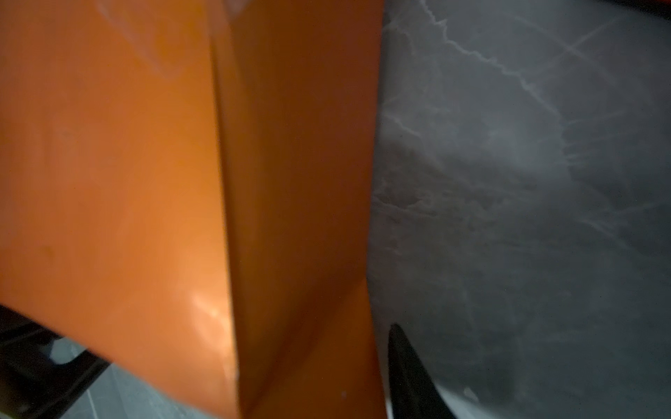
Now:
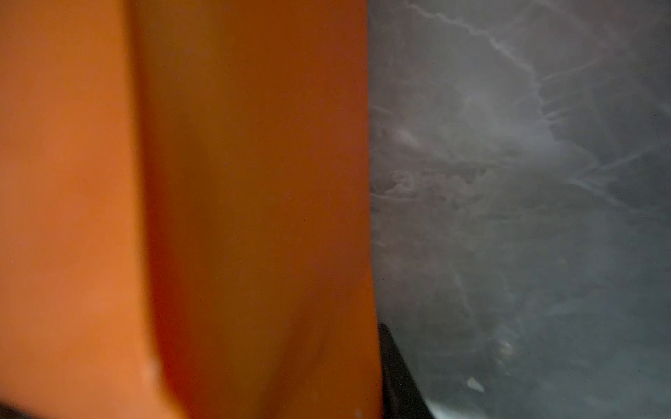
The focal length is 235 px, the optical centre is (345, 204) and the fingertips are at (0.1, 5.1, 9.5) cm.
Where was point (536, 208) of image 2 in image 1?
[547, 241]
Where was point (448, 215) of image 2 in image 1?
[463, 235]
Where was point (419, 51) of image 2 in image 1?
[452, 83]
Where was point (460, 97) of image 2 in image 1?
[486, 130]
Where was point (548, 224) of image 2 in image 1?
[557, 257]
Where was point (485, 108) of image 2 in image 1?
[509, 143]
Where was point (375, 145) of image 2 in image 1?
[401, 163]
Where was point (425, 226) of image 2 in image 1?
[441, 242]
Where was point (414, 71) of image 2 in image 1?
[446, 100]
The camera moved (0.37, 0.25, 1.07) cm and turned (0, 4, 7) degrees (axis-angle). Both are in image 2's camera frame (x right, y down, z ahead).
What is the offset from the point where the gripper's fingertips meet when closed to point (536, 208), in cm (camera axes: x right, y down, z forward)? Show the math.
In image 1: (547, 241)
Lens distortion: small
Corrected for the turn = (547, 241) rotated by (0, -4, -7) degrees = (523, 216)
Parallax in x = 523 - 536 = -13 px
Pixels from centre = 523 - 345 = 178 px
Depth = (focal length * move right - pixels from centre * move ahead) / parallax = (235 * 0.37 - 178 * 1.07) / (-13) = (86.95 - 190.46) / (-13) = -103.51 / (-13) = 8.0 cm
Right of the camera = (x - centre x) * depth / focal length = (536 - 345) * 8.0 / 235 = 6.5 cm
Down from the camera = (y - centre y) * depth / focal length = (208 - 204) * 8.0 / 235 = 0.1 cm
Offset = (right, down, depth) - fingertips = (6.5, 0.1, 8.0) - (0.1, 5.1, 9.5) = (6.4, -5.0, -1.5) cm
Between the fingers? no
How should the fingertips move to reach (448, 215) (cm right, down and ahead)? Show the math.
In image 1: (463, 235)
Lens distortion: small
Corrected for the turn = (463, 235) rotated by (0, -4, -7) degrees = (446, 221)
Parallax in y = 221 - 215 = 6 px, too small to triangulate
Depth: about 8.6 cm
Right of the camera = (x - centre x) * depth / focal length = (448 - 345) * 8.6 / 235 = 3.8 cm
Down from the camera = (y - centre y) * depth / focal length = (215 - 204) * 8.6 / 235 = 0.4 cm
Offset = (right, down, depth) - fingertips = (3.8, 0.4, 8.6) - (0.1, 5.1, 9.5) = (3.7, -4.7, -0.9) cm
Between the fingers? no
